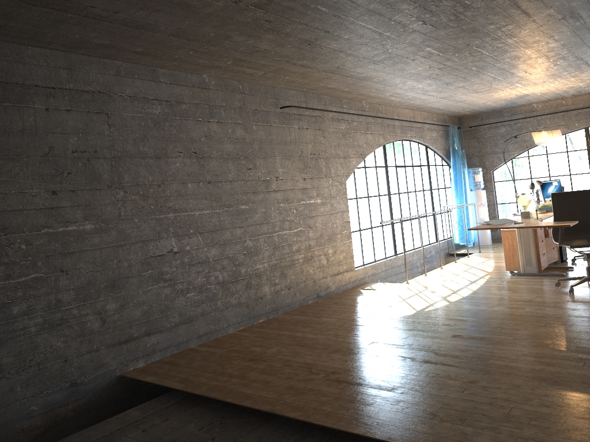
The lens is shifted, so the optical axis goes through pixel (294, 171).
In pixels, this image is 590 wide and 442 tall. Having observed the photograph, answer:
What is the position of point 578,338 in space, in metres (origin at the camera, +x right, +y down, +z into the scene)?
(2.08, 1.23, 3.73)

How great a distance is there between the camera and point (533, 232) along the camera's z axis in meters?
6.21

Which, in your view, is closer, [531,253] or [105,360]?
[105,360]

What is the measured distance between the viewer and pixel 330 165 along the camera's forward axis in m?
6.51

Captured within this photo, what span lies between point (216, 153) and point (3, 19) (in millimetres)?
2255

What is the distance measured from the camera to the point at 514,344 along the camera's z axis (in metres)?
3.74

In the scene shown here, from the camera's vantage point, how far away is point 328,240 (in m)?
6.30

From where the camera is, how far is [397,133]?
8059 millimetres

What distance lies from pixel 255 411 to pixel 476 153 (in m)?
8.02

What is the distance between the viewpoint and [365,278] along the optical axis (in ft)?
22.5

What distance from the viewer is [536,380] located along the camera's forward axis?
3.05 m

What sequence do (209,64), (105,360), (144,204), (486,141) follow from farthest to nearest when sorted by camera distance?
(486,141), (209,64), (144,204), (105,360)

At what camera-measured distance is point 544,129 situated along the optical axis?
9.22 meters

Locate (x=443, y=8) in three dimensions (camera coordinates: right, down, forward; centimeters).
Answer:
(109, -121, 375)

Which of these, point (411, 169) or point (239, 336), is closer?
point (239, 336)

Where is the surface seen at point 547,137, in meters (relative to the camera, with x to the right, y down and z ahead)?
(3.65, -0.50, 7.37)

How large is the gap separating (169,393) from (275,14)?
2.80m

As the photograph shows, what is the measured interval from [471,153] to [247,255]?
21.0ft

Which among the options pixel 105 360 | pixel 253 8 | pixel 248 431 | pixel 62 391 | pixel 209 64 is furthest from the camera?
pixel 209 64

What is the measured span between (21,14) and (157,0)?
32.9 inches

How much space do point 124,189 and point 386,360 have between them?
2.44m

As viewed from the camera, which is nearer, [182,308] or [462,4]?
[462,4]

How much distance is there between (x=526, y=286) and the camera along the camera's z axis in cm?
566
